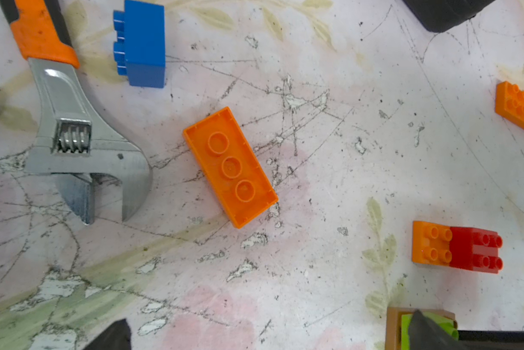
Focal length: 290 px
[request] If a tool sits on the right side of the blue brick at pixel (x=139, y=52) in the camera's view and pushes it sideways, will the blue brick at pixel (x=139, y=52) move away from the gripper?
[reply] yes
[request] Pushing a blind up over this picture from the bottom, which disappears first: the orange brick at pixel (x=216, y=140) or the blue brick at pixel (x=139, y=52)?
[reply] the orange brick
